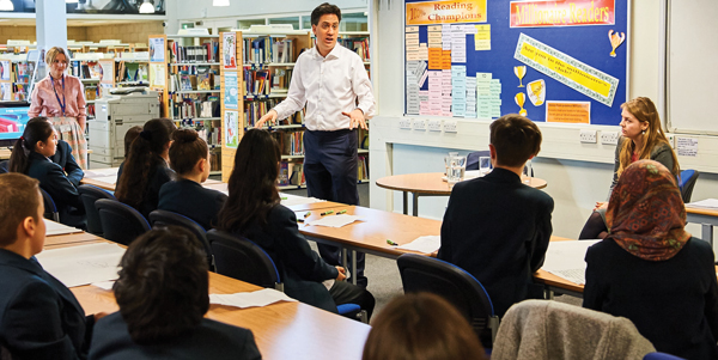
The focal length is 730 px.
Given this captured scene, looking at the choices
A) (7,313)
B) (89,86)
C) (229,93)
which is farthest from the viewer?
(89,86)

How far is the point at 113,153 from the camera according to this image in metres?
10.8

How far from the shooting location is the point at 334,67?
500 centimetres

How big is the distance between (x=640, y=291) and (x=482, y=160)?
110 inches

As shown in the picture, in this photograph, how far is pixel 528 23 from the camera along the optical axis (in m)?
5.73

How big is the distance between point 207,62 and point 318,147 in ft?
19.5

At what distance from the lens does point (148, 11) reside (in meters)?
16.3

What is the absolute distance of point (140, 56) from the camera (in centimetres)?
1316

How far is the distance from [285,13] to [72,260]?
1155cm

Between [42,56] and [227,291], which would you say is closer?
[227,291]

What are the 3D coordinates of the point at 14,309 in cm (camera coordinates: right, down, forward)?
(-80, 30, 169)

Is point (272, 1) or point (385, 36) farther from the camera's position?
point (272, 1)

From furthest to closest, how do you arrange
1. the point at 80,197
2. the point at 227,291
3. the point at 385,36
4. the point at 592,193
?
the point at 385,36 → the point at 592,193 → the point at 80,197 → the point at 227,291

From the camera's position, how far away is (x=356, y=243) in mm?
3143

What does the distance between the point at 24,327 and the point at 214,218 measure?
61.4 inches

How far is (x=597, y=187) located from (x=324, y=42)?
7.49 ft

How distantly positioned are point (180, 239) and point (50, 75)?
7363 millimetres

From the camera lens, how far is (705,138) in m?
4.70

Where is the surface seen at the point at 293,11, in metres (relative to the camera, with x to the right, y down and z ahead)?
(-1.22, -3.16, 13.61)

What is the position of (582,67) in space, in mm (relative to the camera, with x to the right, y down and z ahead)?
(1659, -836, 5398)

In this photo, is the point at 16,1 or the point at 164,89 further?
the point at 16,1

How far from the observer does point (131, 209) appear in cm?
336

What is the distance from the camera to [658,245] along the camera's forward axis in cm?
206
